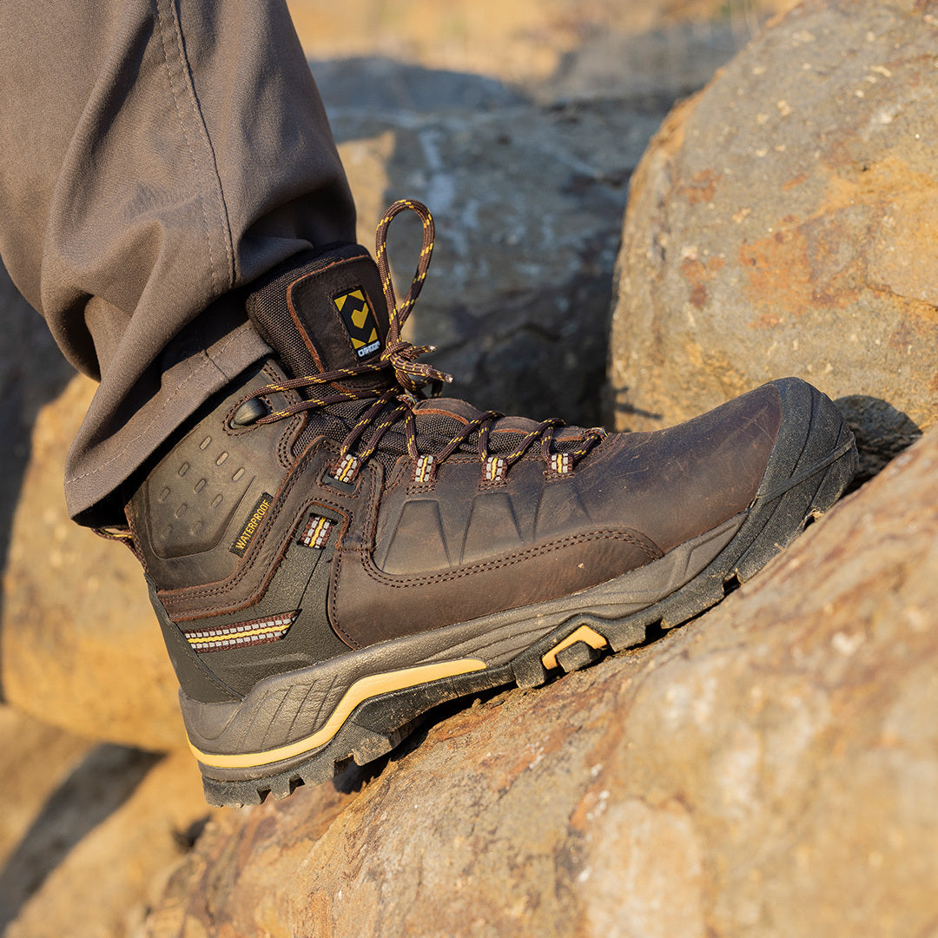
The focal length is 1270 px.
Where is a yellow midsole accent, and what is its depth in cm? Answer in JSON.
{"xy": [343, 711], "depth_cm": 55.4}
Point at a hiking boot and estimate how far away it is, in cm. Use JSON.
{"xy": [431, 529], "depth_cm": 54.9}
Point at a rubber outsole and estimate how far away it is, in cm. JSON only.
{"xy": [591, 623], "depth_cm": 53.4}
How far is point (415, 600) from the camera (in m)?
0.55
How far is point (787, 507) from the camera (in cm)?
53.1
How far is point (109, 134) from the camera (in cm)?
54.0
